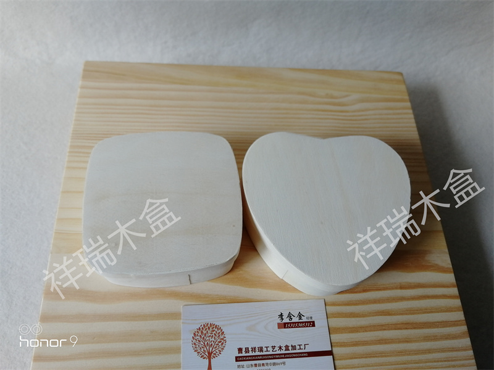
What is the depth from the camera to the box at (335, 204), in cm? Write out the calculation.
Edges: (244, 207), (410, 207)
True span across the view ≈ 10.8 cm
Span in the image = 410 - 244 = 166 px
Focal length ≈ 390 px
Depth = focal length * true span / span in the image = 390 * 10.8 / 166 = 25.4 cm
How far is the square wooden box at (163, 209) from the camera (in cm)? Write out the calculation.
Edges: (82, 209), (242, 209)
True span across the view ≈ 10.0 cm
Span in the image = 242 - 82 = 160 px
Depth = focal length * true span / span in the image = 390 * 10.0 / 160 = 24.4 cm
